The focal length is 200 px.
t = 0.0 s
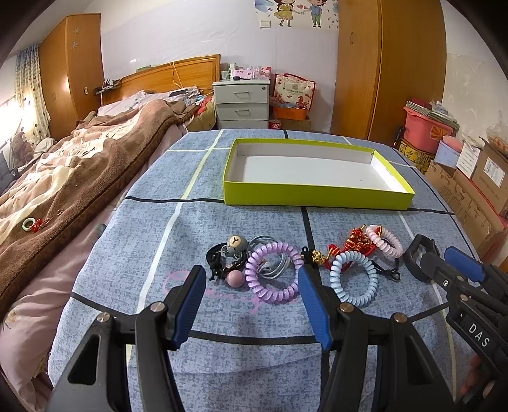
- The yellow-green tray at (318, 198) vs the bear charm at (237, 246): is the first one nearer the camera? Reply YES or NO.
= NO
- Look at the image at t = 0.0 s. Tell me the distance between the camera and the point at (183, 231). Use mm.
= 209
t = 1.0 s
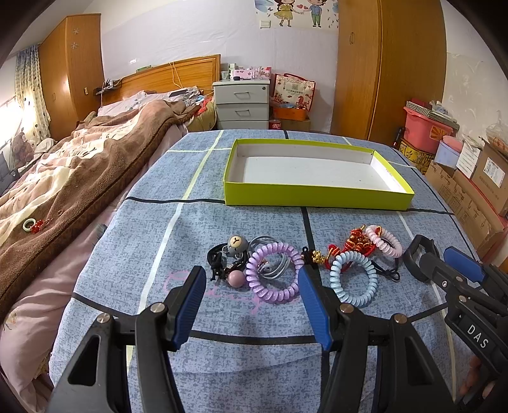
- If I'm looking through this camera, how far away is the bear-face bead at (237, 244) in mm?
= 183
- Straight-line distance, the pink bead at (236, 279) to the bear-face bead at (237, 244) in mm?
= 36
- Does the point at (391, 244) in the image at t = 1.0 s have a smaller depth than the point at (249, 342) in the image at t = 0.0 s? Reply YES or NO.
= NO
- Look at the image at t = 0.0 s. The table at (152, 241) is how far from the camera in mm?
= 196
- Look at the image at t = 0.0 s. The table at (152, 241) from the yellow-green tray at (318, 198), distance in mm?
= 198
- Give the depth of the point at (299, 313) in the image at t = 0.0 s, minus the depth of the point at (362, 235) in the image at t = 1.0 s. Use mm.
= -41
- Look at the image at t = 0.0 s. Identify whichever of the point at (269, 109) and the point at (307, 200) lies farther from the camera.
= point at (269, 109)
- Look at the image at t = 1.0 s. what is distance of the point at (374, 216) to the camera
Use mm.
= 226
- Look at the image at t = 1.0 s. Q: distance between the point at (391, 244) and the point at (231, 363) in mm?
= 209
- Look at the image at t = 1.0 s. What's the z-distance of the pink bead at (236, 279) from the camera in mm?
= 160
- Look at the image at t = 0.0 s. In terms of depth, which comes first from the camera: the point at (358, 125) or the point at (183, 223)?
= point at (183, 223)
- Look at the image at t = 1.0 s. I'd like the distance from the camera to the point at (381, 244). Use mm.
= 165
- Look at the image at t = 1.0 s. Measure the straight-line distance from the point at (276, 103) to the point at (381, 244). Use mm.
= 1611
